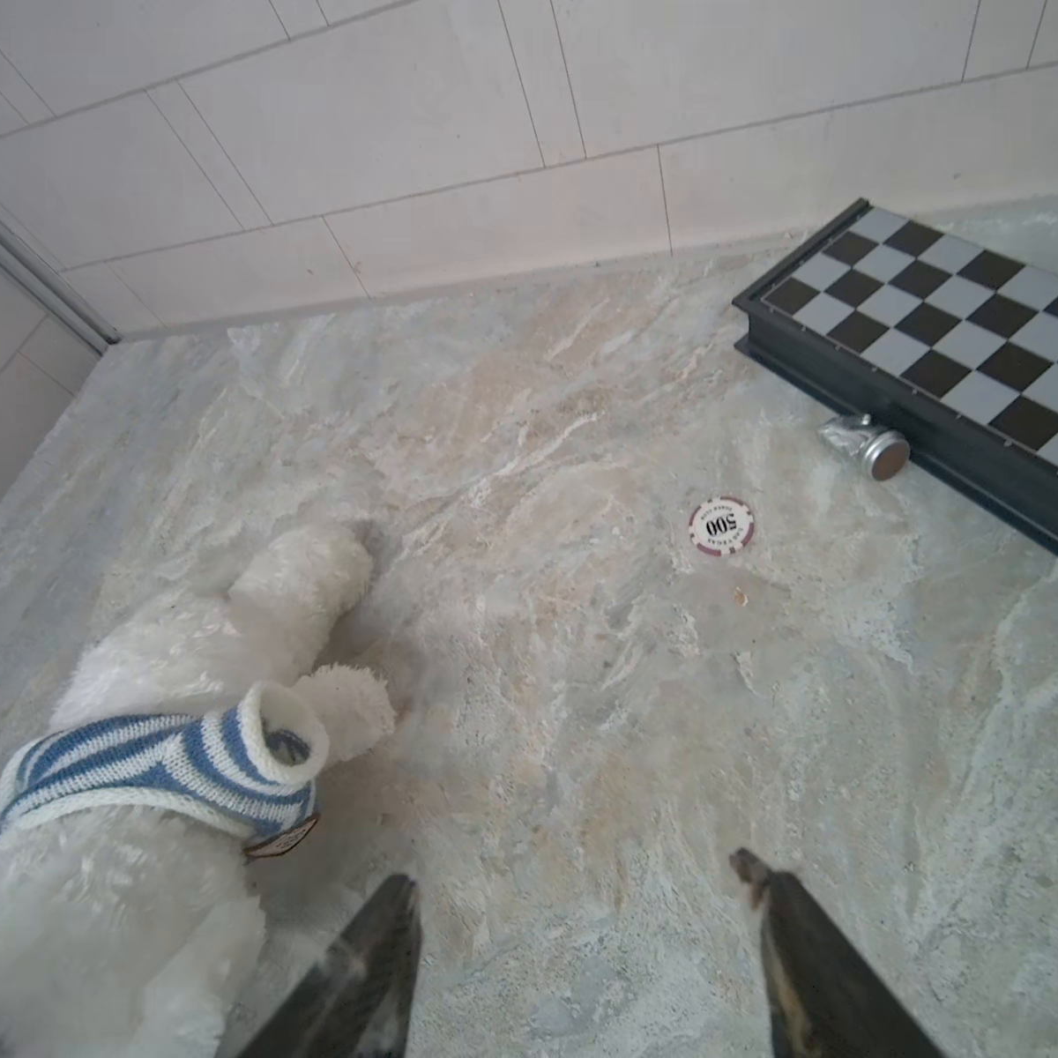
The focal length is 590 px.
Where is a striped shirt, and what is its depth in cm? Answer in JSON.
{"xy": [217, 769], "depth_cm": 24.4}
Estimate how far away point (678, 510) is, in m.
0.393
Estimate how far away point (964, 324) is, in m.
0.354
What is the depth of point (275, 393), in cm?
58.7
